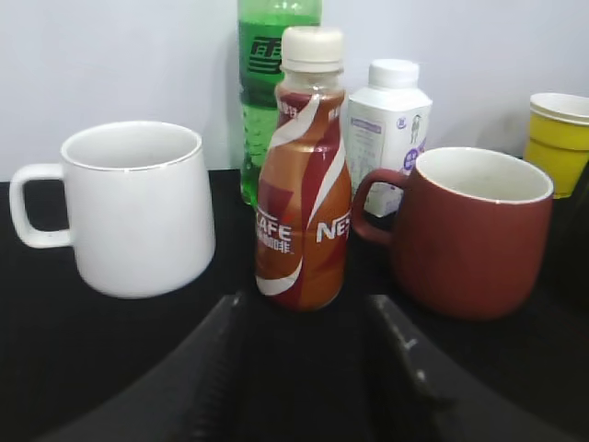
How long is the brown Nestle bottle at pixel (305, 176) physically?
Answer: approximately 156mm
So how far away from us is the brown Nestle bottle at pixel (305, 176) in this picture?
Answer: approximately 237mm
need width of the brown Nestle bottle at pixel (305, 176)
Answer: approximately 47mm
